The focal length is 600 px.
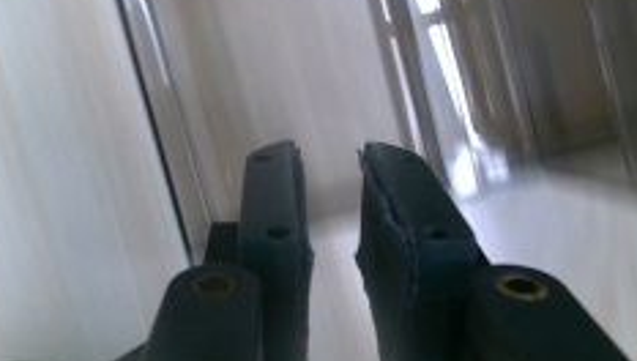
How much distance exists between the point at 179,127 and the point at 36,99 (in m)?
0.041

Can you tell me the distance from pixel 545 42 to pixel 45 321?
0.162m

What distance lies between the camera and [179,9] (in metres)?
0.158

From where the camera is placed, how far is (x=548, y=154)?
0.170 metres

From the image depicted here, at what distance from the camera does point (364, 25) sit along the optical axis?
162 mm

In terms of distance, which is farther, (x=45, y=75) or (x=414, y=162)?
(x=45, y=75)

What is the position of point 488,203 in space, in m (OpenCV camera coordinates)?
(0.048, 0.006, 0.172)

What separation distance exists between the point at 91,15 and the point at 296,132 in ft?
0.213

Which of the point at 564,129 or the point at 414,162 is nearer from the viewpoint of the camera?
the point at 414,162

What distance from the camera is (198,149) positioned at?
0.164 m

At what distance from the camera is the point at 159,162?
0.164 m

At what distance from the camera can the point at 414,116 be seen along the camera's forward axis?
166mm

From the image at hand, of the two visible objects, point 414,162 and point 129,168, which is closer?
point 414,162

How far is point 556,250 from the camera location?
176 mm

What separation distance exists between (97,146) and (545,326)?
13.2cm

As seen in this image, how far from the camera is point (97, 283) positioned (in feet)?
0.552

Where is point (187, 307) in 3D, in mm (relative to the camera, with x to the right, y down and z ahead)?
(-15, 14, 67)

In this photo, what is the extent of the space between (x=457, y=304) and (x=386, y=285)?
11mm

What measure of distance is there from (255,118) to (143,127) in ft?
0.103

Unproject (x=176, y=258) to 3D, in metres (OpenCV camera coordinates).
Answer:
(-0.041, 0.022, 0.169)

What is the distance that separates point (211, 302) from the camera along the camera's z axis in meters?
0.068
